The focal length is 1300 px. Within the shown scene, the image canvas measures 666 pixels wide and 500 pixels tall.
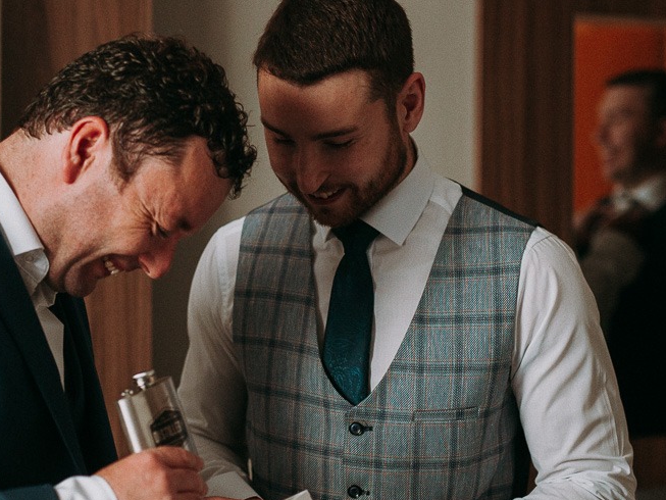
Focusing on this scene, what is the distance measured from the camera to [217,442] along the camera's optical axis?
1.73 m

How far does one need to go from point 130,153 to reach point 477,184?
183 centimetres

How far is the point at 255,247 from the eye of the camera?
169 cm

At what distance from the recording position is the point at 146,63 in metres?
1.15

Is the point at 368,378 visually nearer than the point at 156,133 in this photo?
No

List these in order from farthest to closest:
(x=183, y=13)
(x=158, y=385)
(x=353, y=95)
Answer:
(x=183, y=13) > (x=353, y=95) > (x=158, y=385)

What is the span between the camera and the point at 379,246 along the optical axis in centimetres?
159

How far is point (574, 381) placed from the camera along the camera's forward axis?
150 centimetres

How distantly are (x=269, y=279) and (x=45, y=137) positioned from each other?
21.1 inches

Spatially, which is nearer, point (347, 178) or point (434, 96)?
point (347, 178)

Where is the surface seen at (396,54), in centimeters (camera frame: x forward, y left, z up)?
(148, -7, 22)

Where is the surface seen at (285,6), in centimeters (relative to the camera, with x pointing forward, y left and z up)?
(150, 6, 28)

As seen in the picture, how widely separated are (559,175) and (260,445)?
5.12 feet

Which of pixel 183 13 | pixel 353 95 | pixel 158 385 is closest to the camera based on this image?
pixel 158 385

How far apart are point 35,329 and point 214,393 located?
0.62 meters

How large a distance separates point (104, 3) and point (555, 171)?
1.14m

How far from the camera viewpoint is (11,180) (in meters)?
1.17

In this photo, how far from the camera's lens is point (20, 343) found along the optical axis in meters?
1.11

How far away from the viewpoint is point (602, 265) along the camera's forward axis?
300 cm

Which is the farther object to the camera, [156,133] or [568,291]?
[568,291]

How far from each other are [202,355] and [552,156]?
4.84 ft

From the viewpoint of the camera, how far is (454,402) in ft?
4.94

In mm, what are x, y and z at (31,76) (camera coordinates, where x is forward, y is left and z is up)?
(2345, 555, 321)
